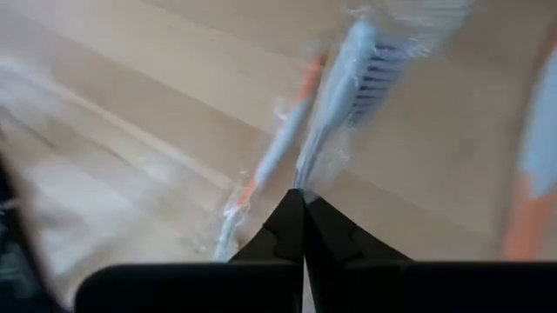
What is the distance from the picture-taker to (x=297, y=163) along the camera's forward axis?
0.168 metres

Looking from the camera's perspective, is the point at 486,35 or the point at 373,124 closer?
the point at 486,35

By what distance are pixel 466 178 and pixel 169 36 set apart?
17.8cm

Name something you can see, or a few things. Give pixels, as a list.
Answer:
- clear wrapper [335, 109]

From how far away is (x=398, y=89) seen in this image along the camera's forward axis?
0.411 ft

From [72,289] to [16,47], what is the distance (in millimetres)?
470

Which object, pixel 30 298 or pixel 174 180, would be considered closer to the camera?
pixel 174 180

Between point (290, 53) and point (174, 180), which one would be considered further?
point (174, 180)

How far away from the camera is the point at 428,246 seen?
151mm

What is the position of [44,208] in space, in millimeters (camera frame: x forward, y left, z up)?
(407, 337, -79)

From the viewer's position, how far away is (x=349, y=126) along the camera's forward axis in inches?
5.61

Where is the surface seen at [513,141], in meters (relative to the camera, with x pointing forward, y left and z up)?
(0.114, -0.096, 0.005)

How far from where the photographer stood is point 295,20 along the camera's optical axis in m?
0.133

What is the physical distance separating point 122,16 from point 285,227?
0.185 m

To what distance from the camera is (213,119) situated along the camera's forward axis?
0.184 metres

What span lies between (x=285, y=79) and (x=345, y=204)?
3.10 inches

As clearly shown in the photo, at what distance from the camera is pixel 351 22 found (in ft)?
0.402

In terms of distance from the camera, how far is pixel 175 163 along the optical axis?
0.221 m
